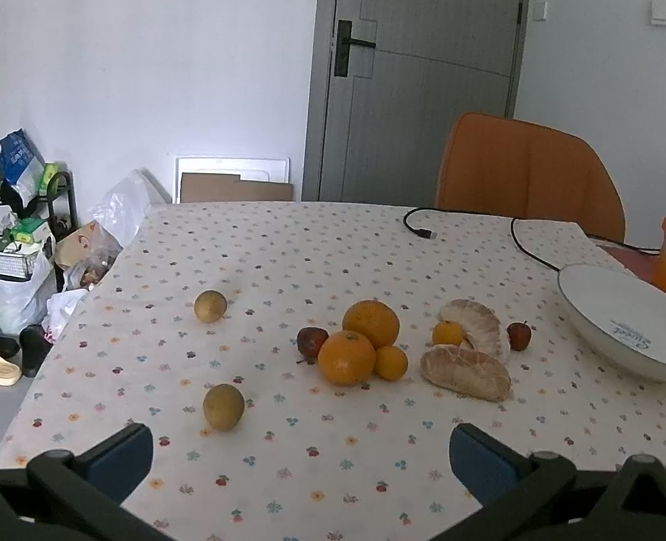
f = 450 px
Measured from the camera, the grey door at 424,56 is 168.8 cm away.
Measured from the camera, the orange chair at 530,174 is 91.8 cm away.
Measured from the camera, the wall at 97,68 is 152.5 cm away.
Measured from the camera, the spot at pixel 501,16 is 163.4 cm away.
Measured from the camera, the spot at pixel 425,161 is 188.5 cm away.
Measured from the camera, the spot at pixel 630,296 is 46.3 cm away.
